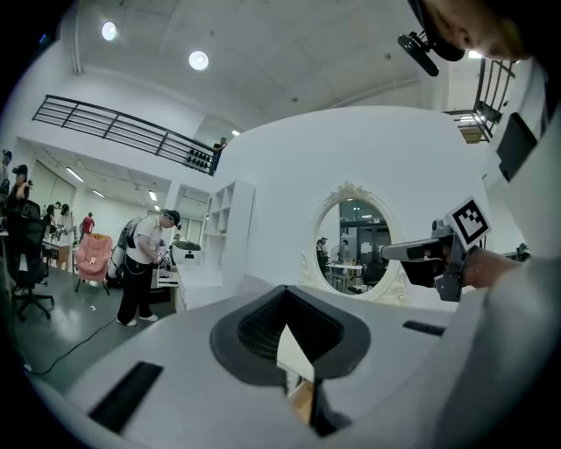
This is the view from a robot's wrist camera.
**Question:** What's the depth of the spot at (267, 217) in this frame (feet)?
**Answer:** 4.2 ft

**Question:** How far does the camera sit from the spot at (201, 258) (feet)?
**Answer:** 6.0 ft

**Question:** Estimate how far from the lens the spot at (316, 272) is. Measure in feet.
**Answer:** 2.6 ft

**Question:** Is the spot at (175, 138) more in the foreground than the spot at (199, 222)? Reply YES or NO.
**Answer:** YES

**Question:** From where this photo was taken, how far away is the spot at (184, 177) (feet)?
**Answer:** 8.3 ft

**Question:** What's the z-distance of the spot at (268, 224) from the camera (feet)?
**Answer:** 4.1 ft

